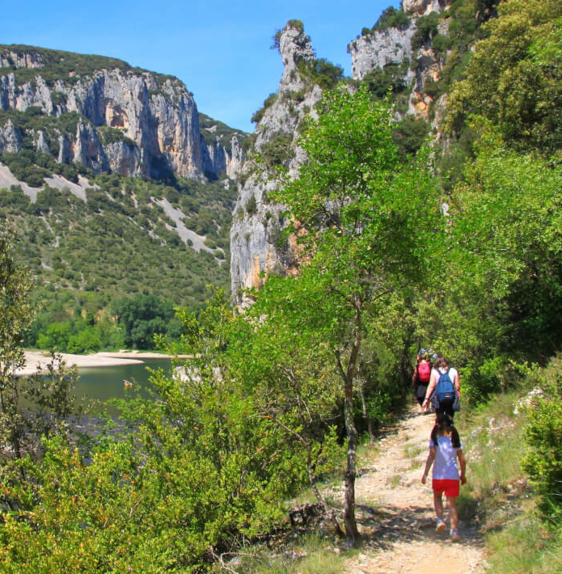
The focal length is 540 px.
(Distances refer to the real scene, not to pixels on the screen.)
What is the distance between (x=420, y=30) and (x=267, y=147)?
21.6 m

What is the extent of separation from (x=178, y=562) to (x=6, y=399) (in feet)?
16.1

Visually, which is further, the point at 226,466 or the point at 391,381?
the point at 391,381

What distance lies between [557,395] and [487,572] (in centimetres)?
214

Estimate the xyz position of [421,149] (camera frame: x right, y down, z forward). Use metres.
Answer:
(1.94, -1.90, 7.57)

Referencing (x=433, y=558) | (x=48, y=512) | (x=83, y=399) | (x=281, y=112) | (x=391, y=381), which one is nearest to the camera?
(x=48, y=512)

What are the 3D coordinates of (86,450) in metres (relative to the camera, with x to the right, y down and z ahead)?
(-3.54, 2.98, 9.67)

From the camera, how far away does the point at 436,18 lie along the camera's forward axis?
188 feet

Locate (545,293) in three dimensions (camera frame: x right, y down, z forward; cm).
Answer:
(577, 12, 1226)

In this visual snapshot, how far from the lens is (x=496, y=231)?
12.8 meters

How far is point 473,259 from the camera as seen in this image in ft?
41.3

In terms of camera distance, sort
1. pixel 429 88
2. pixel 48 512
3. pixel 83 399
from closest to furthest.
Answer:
1. pixel 48 512
2. pixel 83 399
3. pixel 429 88

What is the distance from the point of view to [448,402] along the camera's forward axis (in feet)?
24.2

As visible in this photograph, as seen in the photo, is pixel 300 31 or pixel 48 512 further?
pixel 300 31

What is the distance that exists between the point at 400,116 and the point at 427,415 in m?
39.3

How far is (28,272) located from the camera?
10.6 m

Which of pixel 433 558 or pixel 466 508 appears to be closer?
pixel 433 558

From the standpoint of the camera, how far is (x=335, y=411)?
52.1ft

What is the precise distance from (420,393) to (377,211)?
6.16 meters

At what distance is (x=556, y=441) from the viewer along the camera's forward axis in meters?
5.33

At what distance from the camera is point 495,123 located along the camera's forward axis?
22887 mm

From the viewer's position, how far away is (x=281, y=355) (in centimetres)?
721

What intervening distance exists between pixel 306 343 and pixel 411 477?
541 centimetres
